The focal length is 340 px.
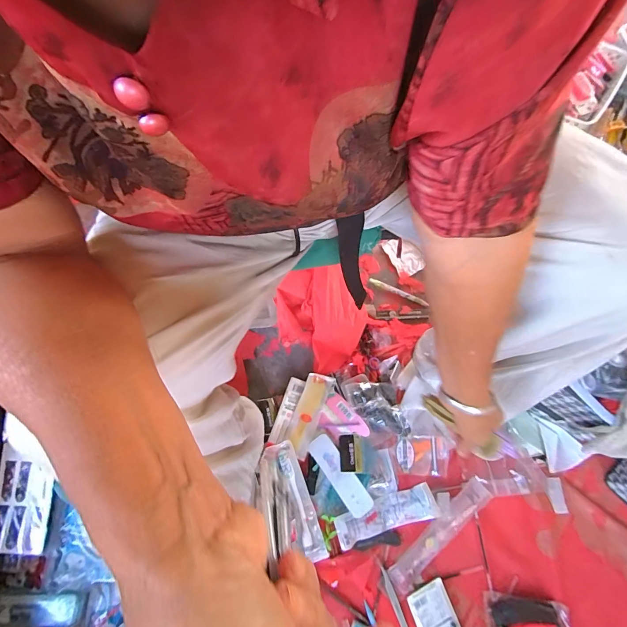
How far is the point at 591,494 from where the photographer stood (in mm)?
596

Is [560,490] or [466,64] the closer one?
[466,64]

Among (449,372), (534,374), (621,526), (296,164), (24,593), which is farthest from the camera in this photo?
(621,526)

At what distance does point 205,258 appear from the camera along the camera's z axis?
0.946 feet

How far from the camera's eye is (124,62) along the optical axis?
11.9 cm

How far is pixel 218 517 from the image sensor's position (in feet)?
0.464

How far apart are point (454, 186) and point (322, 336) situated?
45.0 centimetres

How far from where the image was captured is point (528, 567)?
561 mm

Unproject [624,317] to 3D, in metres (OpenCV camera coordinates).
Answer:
(0.254, 0.003, 0.276)

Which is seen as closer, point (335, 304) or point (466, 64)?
point (466, 64)

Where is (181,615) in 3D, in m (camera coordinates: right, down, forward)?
(-0.043, 0.097, 0.109)

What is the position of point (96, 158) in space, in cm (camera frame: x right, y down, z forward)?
(-11.6, -8.2, 18.0)

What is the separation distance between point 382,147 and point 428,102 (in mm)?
48

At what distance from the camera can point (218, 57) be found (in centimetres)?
13.3

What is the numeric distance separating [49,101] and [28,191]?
64mm

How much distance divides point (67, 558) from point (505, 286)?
2.370 feet

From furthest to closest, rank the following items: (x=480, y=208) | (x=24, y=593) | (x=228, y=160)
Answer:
(x=24, y=593) → (x=480, y=208) → (x=228, y=160)

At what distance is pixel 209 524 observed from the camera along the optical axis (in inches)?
5.39

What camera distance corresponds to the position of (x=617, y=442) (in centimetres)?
44.7

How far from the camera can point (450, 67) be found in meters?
0.131

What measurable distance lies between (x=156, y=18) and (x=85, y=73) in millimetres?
32

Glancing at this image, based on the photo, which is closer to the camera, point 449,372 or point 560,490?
point 449,372

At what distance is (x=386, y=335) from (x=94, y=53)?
62.0cm
